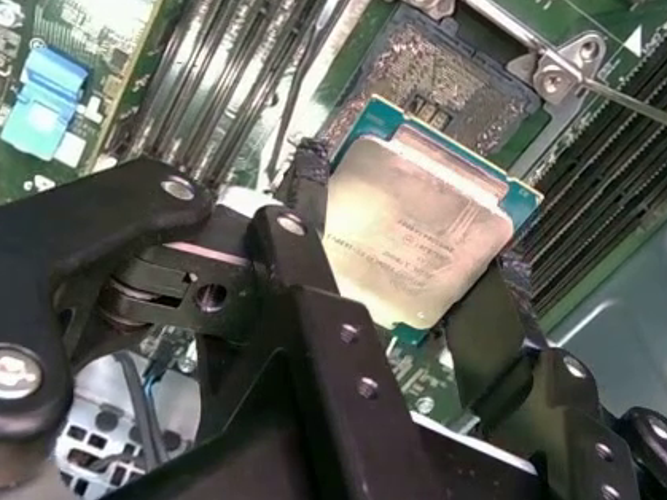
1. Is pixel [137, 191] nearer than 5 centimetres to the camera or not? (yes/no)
no
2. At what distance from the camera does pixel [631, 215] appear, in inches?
8.1 inches
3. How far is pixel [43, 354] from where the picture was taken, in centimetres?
6.5 centimetres
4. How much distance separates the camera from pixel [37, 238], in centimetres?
8.0 centimetres
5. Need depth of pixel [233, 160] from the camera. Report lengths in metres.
0.208 metres
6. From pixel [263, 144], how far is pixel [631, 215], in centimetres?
12.2 centimetres
